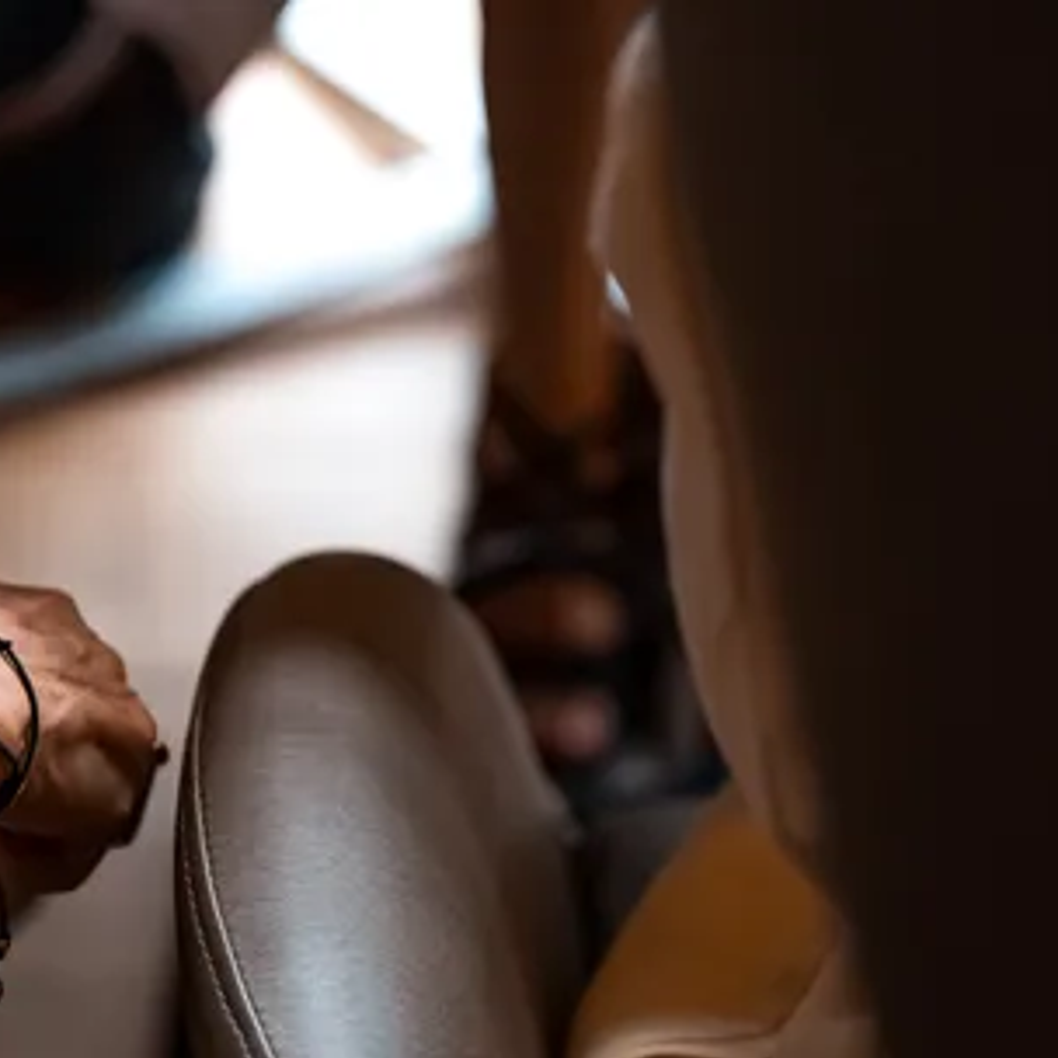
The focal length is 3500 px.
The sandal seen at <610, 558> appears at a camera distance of 4.4 ft.
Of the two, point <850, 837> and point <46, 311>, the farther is point <46, 311>.
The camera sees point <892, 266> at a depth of 2.2 ft.
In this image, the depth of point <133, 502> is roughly 5.1 ft.
